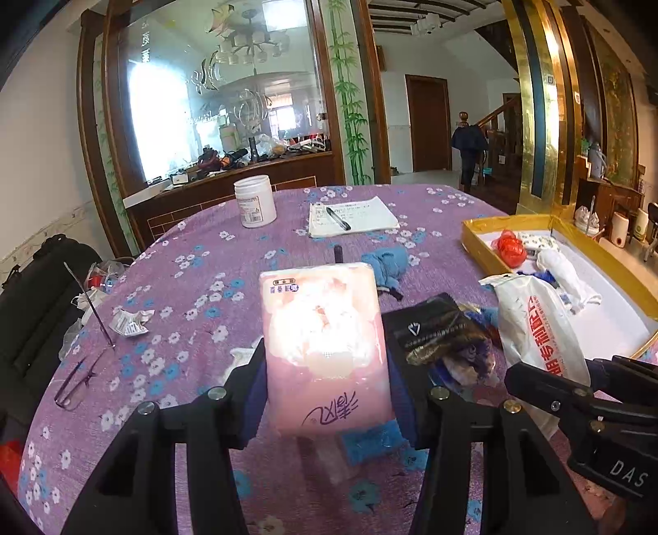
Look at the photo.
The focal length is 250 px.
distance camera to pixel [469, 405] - 7.0 centimeters
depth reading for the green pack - no green pack in this image
